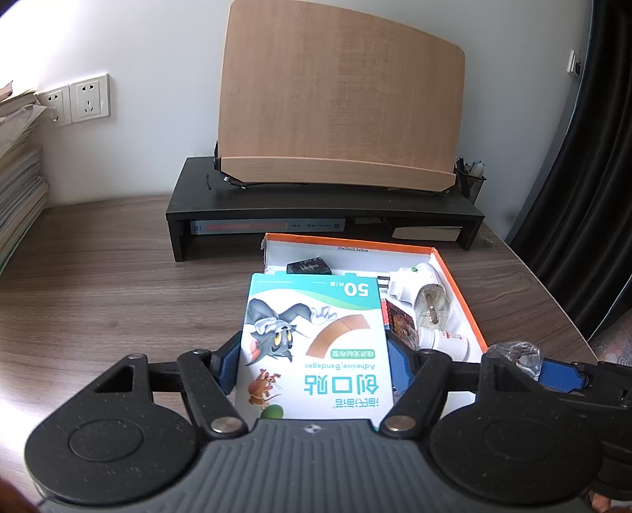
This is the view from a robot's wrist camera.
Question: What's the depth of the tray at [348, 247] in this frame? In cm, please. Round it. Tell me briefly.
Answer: Along the camera's viewing axis, the tray at [348, 247] is 37 cm out.

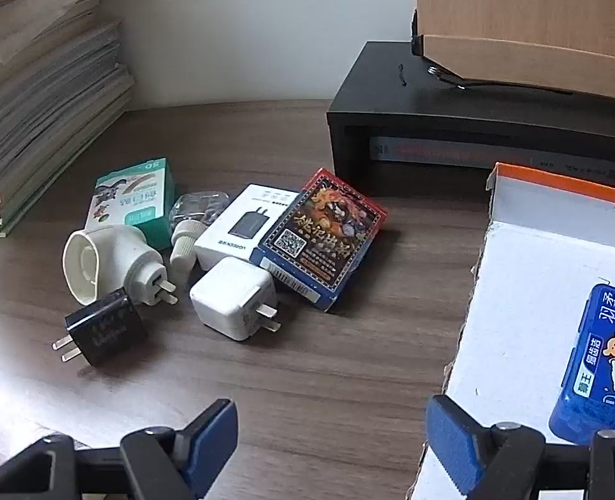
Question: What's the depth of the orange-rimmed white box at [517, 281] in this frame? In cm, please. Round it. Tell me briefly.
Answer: Along the camera's viewing axis, the orange-rimmed white box at [517, 281] is 28 cm out.

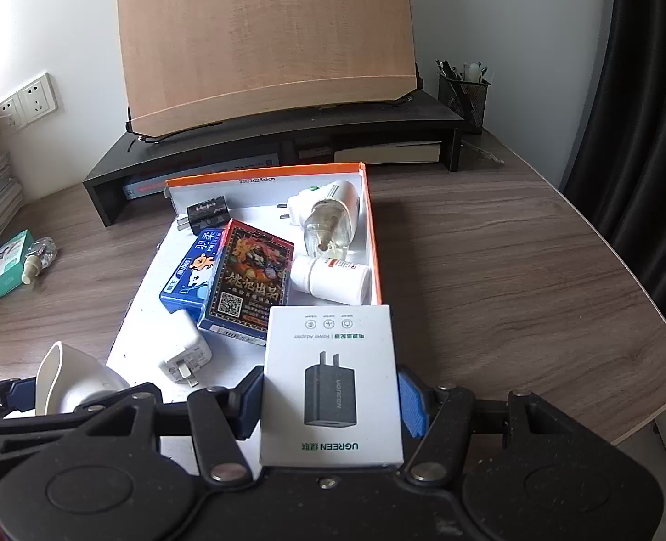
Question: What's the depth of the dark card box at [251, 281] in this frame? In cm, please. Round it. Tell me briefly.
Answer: Along the camera's viewing axis, the dark card box at [251, 281] is 25 cm out.

